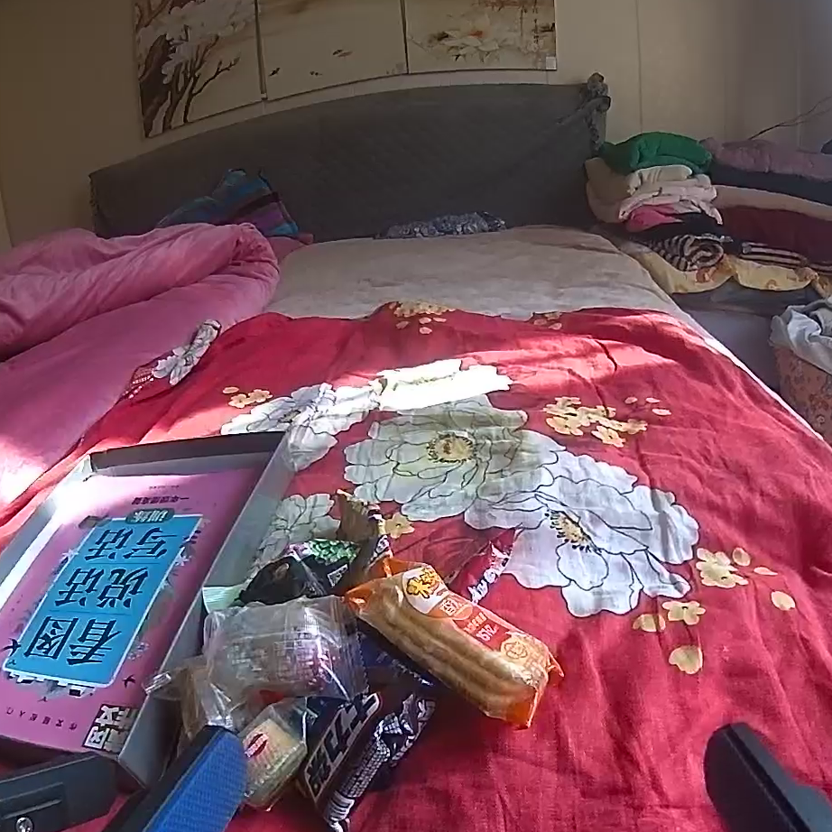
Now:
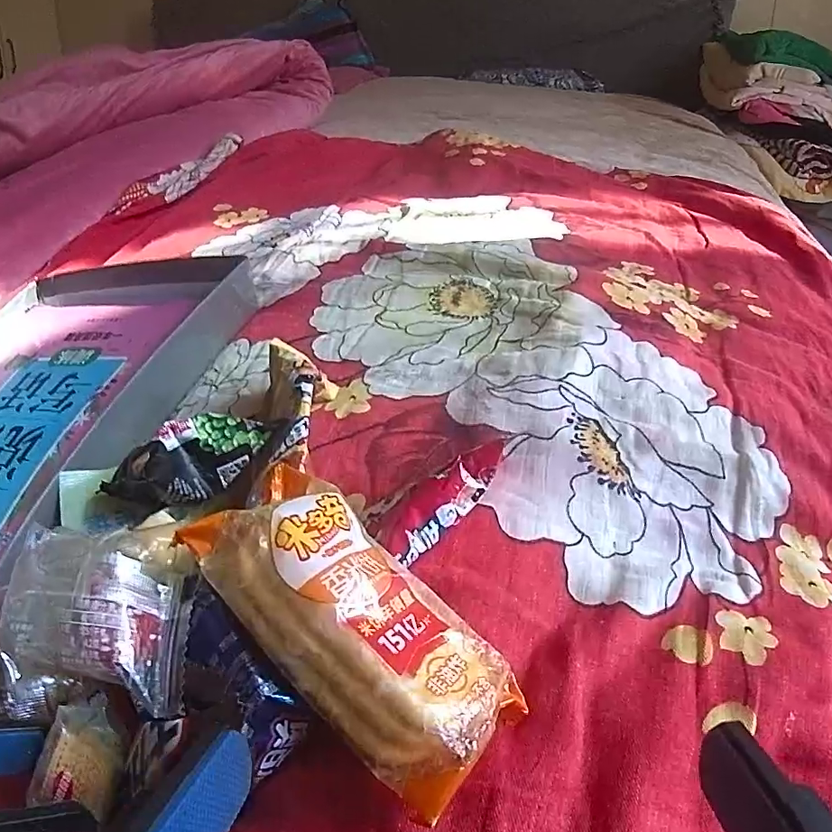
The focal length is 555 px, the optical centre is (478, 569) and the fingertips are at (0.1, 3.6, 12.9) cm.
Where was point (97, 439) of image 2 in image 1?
[220, 569]
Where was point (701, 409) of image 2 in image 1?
[629, 490]
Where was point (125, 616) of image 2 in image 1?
[320, 643]
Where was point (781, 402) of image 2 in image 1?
[683, 473]
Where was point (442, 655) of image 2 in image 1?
[510, 642]
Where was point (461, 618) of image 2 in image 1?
[514, 626]
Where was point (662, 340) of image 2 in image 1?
[595, 451]
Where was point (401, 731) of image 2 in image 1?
[498, 682]
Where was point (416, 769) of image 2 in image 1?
[510, 703]
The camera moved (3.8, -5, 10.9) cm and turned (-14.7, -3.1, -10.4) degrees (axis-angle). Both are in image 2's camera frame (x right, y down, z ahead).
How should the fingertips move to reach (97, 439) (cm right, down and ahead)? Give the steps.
In image 1: (220, 569)
Lens distortion: too large to triangulate
Depth by eye ≈ 19.6 cm
Right of the camera ≈ -16.7 cm
Down from the camera ≈ -5.7 cm
From the fingertips = (right, down, depth) - fingertips = (-16.7, -5.7, 19.6) - (0.1, 3.6, 12.9) = (-16.8, -9.3, 6.7) cm
Between the fingers? no
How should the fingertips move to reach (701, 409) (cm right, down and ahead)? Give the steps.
In image 1: (629, 490)
Lens distortion: too large to triangulate
Depth by eye ≈ 22.4 cm
Right of the camera ≈ 9.9 cm
Down from the camera ≈ -7.1 cm
From the fingertips = (right, down, depth) - fingertips = (9.9, -7.1, 22.4) - (0.1, 3.6, 12.9) = (9.8, -10.7, 9.5) cm
Between the fingers? no
